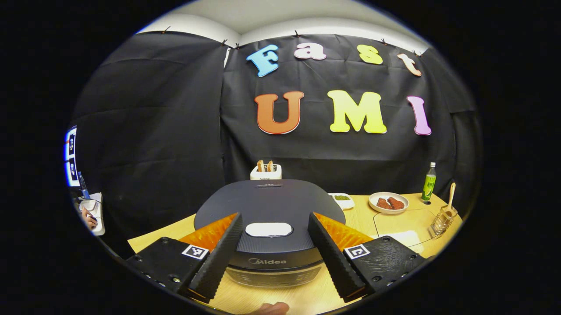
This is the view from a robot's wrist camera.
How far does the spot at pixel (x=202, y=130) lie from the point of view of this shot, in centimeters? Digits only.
77.3
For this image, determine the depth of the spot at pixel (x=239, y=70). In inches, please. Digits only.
32.5
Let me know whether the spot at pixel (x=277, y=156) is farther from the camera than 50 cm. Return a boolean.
True
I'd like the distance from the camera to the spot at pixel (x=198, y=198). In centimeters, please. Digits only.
76.5
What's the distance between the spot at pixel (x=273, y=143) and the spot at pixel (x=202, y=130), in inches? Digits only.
18.3
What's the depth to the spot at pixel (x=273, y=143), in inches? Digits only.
31.6
